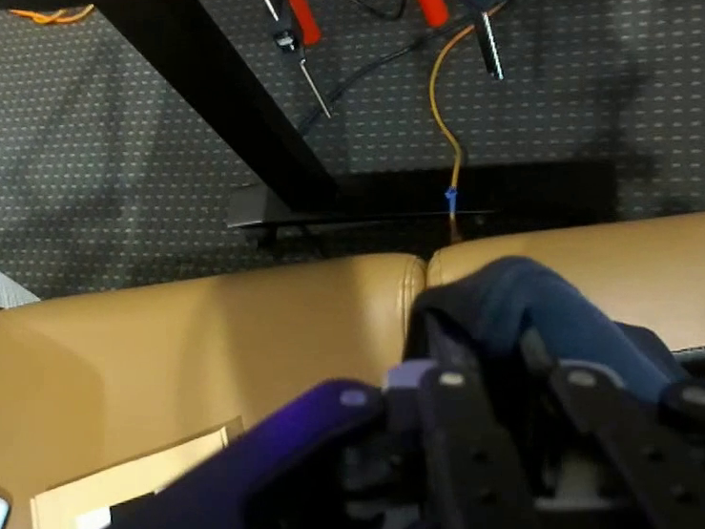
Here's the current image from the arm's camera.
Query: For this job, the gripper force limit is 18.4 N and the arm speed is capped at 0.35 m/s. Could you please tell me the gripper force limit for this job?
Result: The gripper force limit for this job is 18.4 N.
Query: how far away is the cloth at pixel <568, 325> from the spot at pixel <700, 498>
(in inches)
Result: Approximately 2.4 in.
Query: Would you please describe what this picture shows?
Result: A dark gripper holds dark blue fabric above a tan, leather-like cushioned surface, with a black metal stand, cables and some red-handled items on a patterned grey carpet beyond.
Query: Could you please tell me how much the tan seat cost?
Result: I'm sorry, but the photo doesn't show what the tan seat cost.
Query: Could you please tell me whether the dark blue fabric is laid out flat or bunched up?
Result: The dark blue fabric is bunched up.
